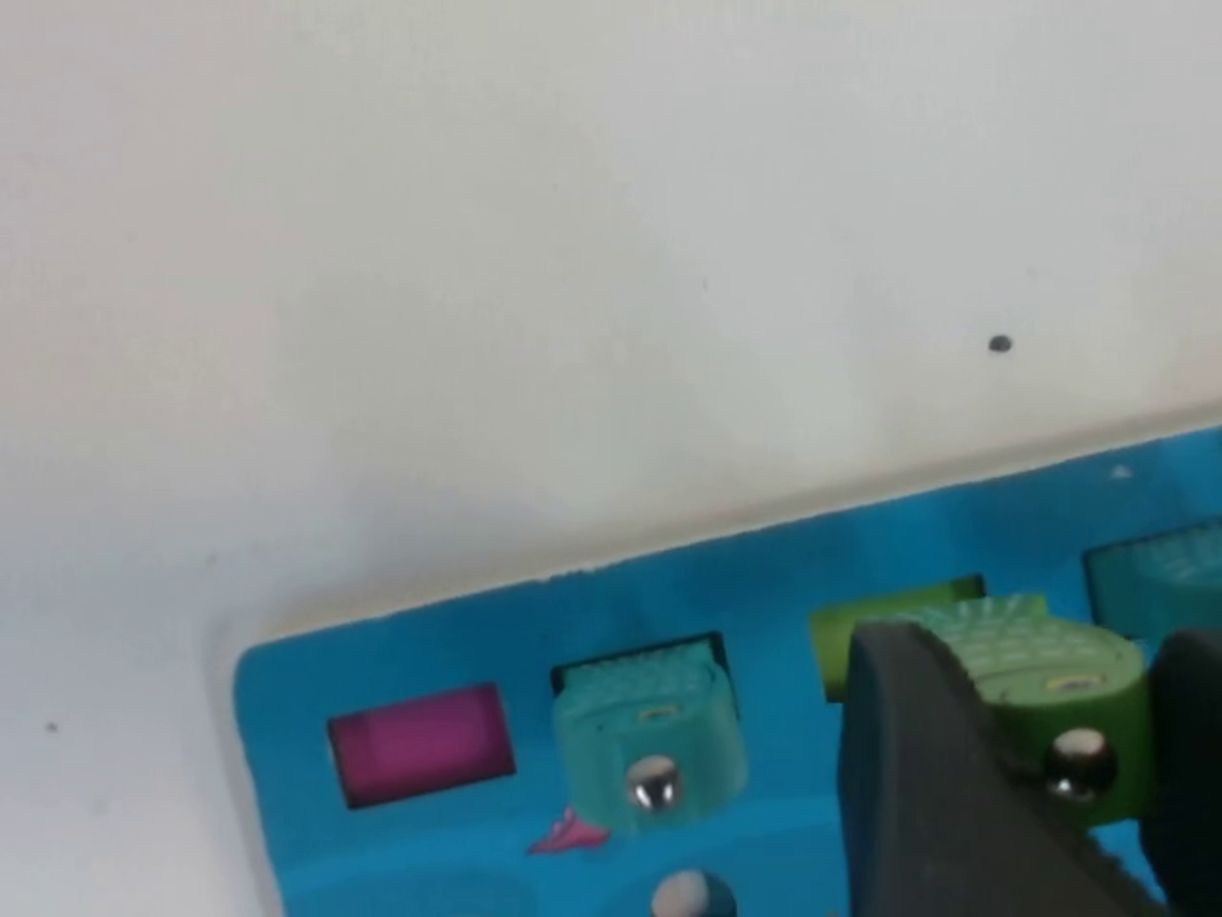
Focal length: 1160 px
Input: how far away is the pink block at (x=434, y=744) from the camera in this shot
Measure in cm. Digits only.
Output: 17.1
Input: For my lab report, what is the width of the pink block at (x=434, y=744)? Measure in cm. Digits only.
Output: 1.4
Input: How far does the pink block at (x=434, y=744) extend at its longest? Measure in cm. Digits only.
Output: 2.6
